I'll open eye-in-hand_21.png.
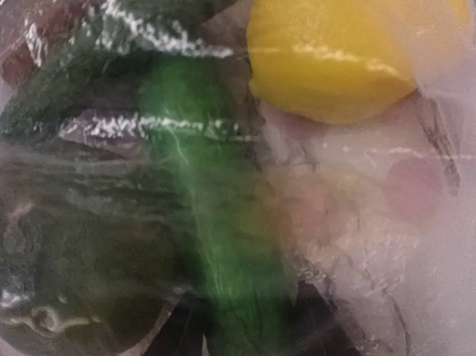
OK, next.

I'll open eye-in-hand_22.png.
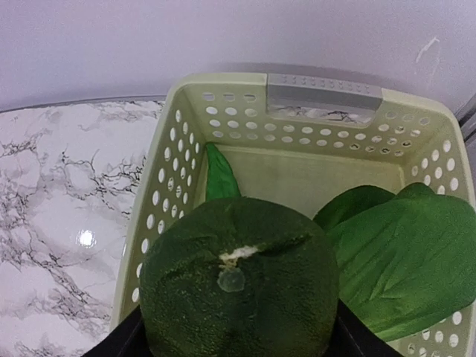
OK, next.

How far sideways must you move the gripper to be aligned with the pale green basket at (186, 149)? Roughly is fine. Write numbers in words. Three centimetres left.
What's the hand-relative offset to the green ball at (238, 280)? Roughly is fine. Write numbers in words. Zero centimetres right / four centimetres up / two centimetres back.
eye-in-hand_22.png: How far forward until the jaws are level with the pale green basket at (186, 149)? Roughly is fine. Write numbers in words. Twelve centimetres.
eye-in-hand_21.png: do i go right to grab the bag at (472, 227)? Yes.
